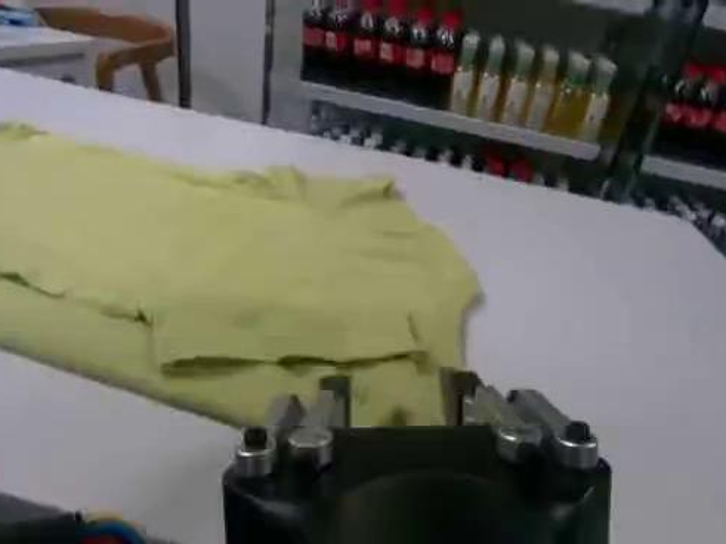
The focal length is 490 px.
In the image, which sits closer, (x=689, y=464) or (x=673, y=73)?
(x=689, y=464)

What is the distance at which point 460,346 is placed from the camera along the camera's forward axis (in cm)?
34.2

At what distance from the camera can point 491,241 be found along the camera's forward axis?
0.500 m

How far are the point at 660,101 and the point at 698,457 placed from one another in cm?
112.9

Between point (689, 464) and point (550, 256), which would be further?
point (550, 256)

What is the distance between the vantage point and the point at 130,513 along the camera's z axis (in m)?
0.209

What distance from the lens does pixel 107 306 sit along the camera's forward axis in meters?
0.324

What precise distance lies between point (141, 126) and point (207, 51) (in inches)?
62.42

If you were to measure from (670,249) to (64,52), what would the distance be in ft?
3.944

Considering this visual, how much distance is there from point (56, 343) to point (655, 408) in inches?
14.82

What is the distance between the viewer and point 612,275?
47.8 cm

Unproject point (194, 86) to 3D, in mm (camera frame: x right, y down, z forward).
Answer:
(-710, -783, 2117)

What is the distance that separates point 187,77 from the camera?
208.9 centimetres

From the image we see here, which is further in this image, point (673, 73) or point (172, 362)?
point (673, 73)

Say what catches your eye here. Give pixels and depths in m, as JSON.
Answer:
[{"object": "shirt", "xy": [178, 238], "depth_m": 0.411}]

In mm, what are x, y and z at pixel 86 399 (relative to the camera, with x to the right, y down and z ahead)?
(-143, 66, 258)

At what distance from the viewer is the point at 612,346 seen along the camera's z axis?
37.0 cm

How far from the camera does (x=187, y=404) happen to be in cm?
26.5
